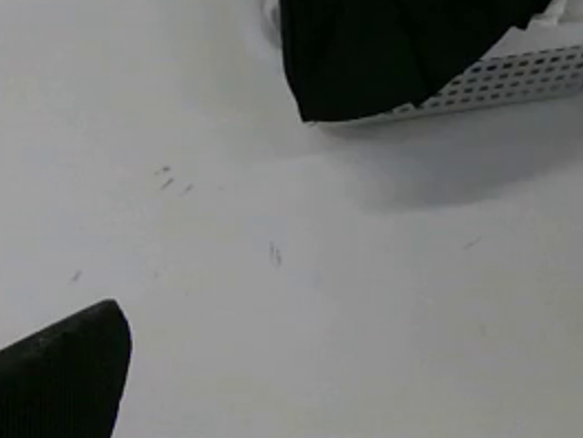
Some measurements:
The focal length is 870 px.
* **pixel (191, 21) depth:** 64.6 centimeters.
* **pixel (301, 67) depth:** 45.9 centimeters.
* **pixel (186, 54) z-depth:** 62.8 centimeters.
* **nearest to cam (pixel (433, 76)|pixel (138, 240)):** Pixel (433, 76).
* **estimated depth of pixel (157, 220):** 55.4 centimeters.
* **depth at pixel (570, 319):** 49.6 centimeters.
